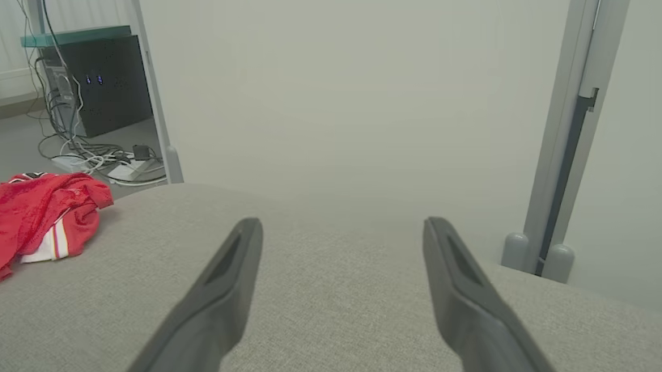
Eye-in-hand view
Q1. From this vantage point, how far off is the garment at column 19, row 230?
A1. 45.9 cm

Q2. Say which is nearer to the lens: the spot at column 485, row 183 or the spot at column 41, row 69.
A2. the spot at column 485, row 183

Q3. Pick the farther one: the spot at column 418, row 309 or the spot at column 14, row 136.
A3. the spot at column 14, row 136

